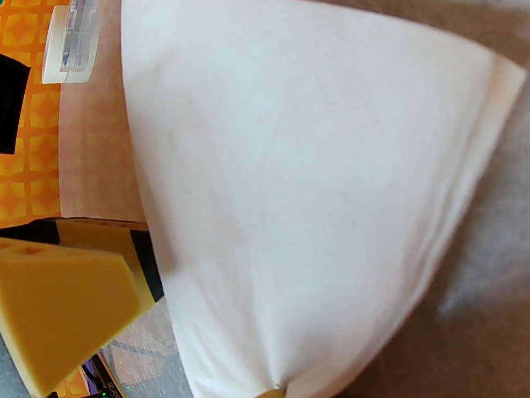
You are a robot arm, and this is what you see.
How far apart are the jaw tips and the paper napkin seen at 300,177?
Approx. 5.9 cm.
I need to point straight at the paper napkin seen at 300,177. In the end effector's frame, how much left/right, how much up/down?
0.1 cm to the right; 5.8 cm up.
